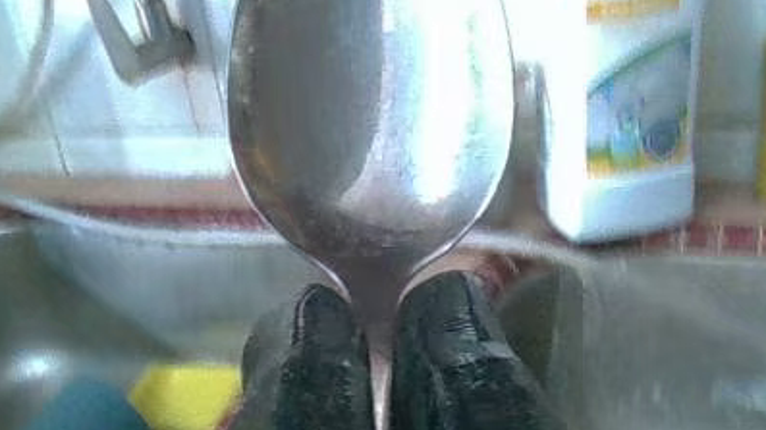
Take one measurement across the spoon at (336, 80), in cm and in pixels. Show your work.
Physical size ≈ 4.2 cm
Edge pixels: (228, 80), (512, 80)
Size in the image = 512 - 228 = 284 px
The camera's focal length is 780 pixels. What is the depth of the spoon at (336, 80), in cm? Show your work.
Distance = focal length · physical size / size in the image = 780 · 4.2 / 284 = 11.5 cm
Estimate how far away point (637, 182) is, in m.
0.413
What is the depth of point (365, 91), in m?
0.113
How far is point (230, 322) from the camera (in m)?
0.587
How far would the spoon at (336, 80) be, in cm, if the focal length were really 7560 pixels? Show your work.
Distance = focal length · physical size / size in the image = 7560 · 4.2 / 284 = 111.8 cm
